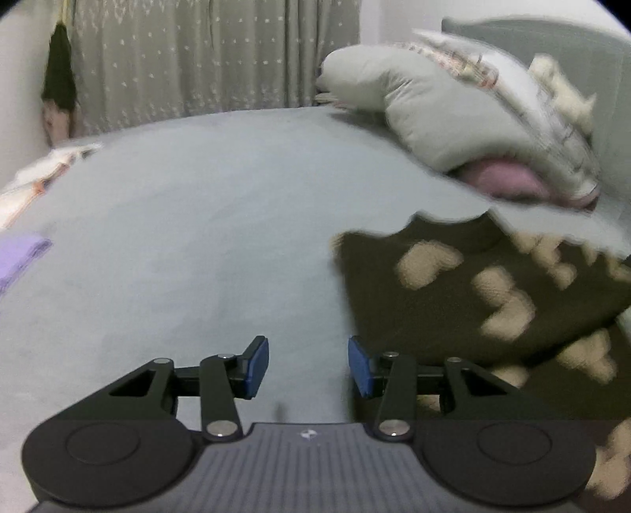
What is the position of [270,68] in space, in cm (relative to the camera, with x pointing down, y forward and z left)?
(-157.1, 186.5, 30.8)

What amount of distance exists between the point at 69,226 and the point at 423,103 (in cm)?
76.6

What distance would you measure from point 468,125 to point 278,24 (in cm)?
202.5

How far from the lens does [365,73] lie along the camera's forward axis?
710 mm

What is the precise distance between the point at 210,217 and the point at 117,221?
6.40 inches

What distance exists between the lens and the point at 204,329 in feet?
0.778

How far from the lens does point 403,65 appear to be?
0.596m

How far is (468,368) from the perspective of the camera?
0.280ft

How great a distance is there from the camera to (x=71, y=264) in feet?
0.980

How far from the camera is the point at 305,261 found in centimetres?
31.6

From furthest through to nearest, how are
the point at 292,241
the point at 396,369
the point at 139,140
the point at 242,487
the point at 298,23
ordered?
the point at 298,23 > the point at 139,140 > the point at 292,241 > the point at 396,369 > the point at 242,487

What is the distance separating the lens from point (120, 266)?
0.298m

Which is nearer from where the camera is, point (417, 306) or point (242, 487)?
point (242, 487)

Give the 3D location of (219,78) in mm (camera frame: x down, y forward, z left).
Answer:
(-1474, 1806, 689)

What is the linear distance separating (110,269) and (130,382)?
0.943 feet

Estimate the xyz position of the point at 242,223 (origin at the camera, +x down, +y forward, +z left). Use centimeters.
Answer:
(-6.4, 37.5, 8.8)

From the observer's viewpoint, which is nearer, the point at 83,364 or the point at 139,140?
the point at 83,364

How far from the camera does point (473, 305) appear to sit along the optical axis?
22.4cm

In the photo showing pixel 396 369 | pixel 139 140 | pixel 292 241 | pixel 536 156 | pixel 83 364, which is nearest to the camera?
pixel 396 369

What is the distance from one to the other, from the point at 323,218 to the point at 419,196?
19.5 cm

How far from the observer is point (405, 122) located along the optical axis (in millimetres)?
630

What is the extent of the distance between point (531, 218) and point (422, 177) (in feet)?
0.795

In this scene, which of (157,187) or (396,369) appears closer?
(396,369)
